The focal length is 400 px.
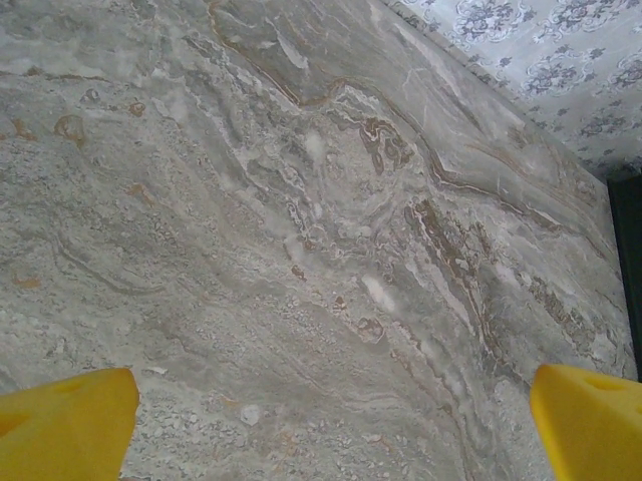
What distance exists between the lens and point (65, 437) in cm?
7.1

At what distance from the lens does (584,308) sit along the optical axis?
424 mm

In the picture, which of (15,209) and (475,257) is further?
(475,257)

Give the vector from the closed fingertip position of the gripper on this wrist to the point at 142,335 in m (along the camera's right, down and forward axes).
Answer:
(-0.088, 0.010, 0.093)

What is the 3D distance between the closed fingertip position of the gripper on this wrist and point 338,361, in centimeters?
15.3

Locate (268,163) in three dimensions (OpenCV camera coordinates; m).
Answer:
(-0.036, -0.048, 0.246)

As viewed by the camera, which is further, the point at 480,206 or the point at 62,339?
the point at 480,206

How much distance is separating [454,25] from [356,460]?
0.394 m

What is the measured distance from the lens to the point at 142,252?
0.194m

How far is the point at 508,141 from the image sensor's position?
418mm

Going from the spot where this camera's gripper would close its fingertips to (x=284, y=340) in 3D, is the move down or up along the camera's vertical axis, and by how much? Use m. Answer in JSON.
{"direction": "down", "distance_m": 0.022}

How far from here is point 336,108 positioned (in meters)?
0.290

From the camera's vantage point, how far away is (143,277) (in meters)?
0.192

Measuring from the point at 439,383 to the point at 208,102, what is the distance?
24.5cm

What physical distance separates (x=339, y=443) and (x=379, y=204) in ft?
0.528

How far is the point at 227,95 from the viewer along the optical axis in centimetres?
24.1

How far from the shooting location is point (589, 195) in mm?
501

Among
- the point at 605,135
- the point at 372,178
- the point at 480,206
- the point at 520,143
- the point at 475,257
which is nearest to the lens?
the point at 372,178

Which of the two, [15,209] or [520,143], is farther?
[520,143]

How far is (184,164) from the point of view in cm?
21.6

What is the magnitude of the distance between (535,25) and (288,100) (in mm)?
276

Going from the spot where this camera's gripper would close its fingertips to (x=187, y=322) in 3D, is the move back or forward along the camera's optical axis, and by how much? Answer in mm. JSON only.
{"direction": "forward", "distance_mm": 105}

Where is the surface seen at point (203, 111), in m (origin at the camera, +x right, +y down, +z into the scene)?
(-0.072, -0.076, 0.230)

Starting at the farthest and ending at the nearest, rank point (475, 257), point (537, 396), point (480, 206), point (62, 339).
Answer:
point (480, 206), point (475, 257), point (62, 339), point (537, 396)

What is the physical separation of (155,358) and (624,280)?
555 millimetres

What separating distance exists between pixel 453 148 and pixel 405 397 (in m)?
0.223

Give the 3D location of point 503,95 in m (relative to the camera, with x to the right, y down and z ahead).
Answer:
(0.208, -0.171, 0.459)
